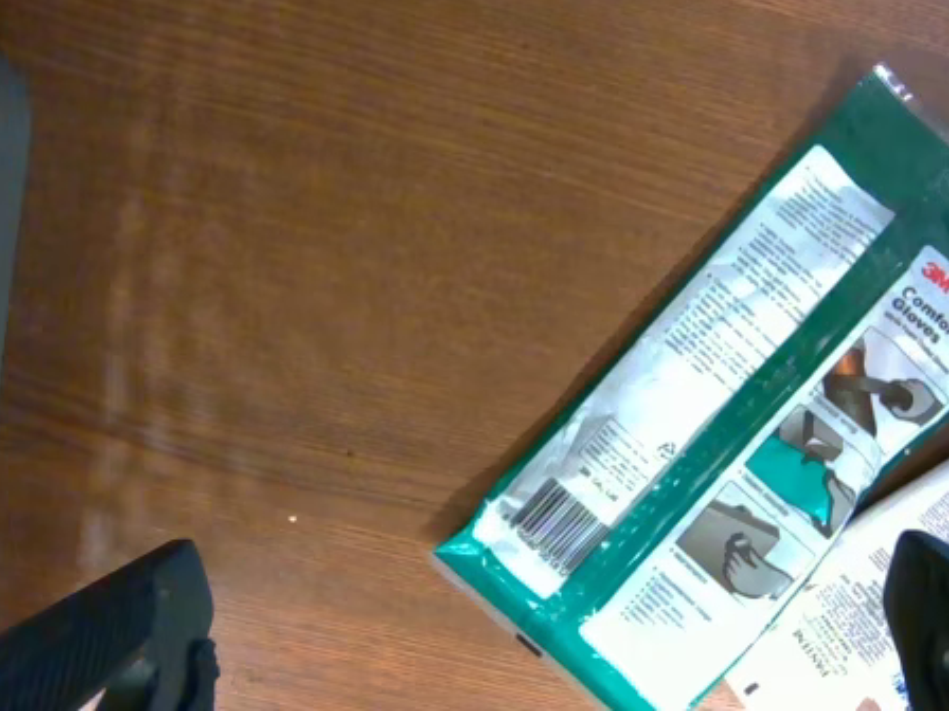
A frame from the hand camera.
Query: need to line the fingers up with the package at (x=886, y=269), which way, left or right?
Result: right
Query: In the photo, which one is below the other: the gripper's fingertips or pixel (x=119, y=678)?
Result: pixel (x=119, y=678)
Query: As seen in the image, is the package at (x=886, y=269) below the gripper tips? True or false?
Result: false
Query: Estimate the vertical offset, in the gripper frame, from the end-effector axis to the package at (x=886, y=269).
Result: 4.3 cm down
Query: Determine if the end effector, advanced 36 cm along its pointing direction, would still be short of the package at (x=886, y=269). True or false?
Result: false
